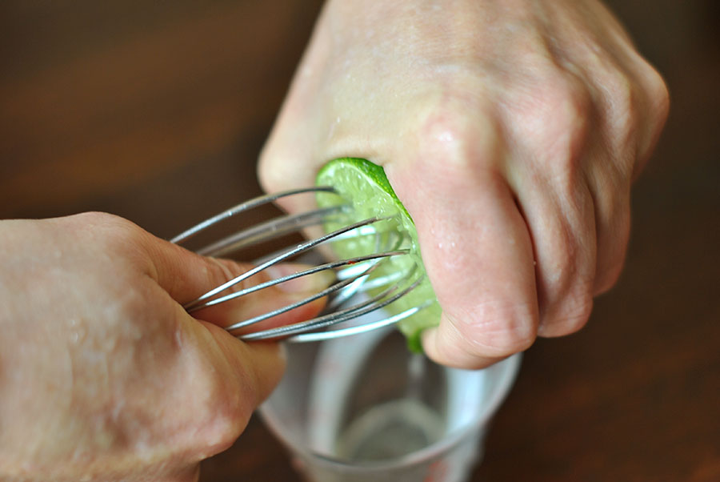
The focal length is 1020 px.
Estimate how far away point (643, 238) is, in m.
0.33
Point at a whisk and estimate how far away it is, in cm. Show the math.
Pixel: (348, 272)
Edge pixels: (173, 241), (418, 284)
Apparent span = sqrt((418 - 173)^2 + (284 - 241)^2) = 249 px
True span ≈ 6.0 cm
Depth = focal length * true span / apparent span = 1020 * 6.0 / 249 = 24.6 cm
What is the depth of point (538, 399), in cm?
31.2
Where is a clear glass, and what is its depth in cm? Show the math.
Pixel: (382, 411)
Edge pixels: (260, 409), (490, 414)
Apparent span = sqrt((490 - 260)^2 + (414 - 409)^2) = 230 px
True span ≈ 7.2 cm
Depth = focal length * true span / apparent span = 1020 * 7.2 / 230 = 31.9 cm
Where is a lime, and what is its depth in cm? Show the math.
Pixel: (386, 233)
Edge pixels: (339, 159), (421, 350)
Apparent span = sqrt((421 - 339)^2 + (350 - 159)^2) = 208 px
True span ≈ 4.9 cm
Depth = focal length * true span / apparent span = 1020 * 4.9 / 208 = 24.0 cm
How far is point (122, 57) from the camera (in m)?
0.38
